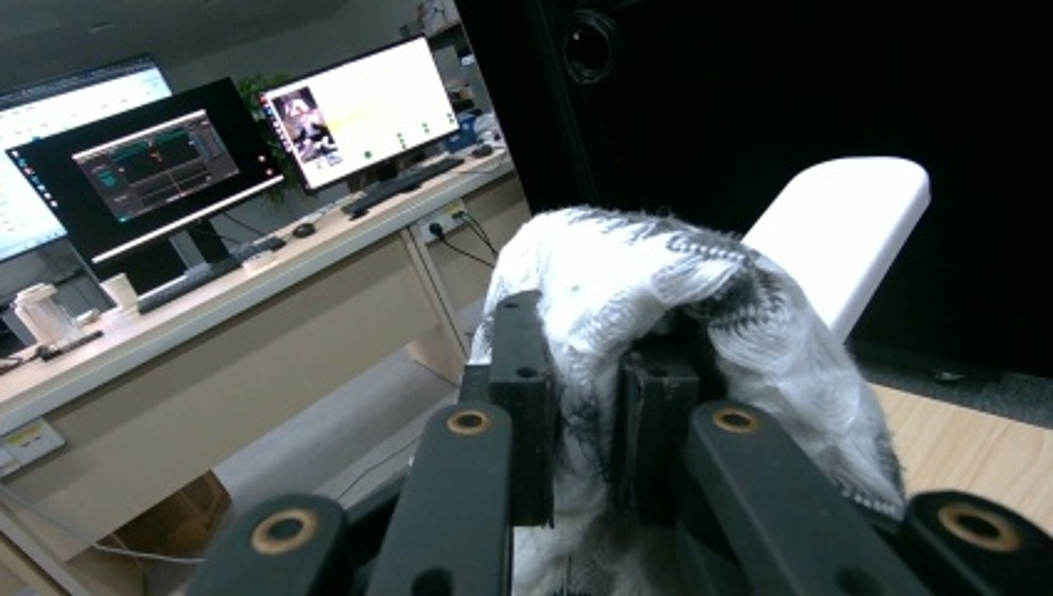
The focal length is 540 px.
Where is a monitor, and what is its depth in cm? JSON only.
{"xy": [361, 112], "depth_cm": 185.6}
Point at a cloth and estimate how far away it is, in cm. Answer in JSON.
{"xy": [619, 266], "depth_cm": 8.7}
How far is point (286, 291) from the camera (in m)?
1.493
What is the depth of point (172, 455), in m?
1.415
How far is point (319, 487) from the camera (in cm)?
181.2
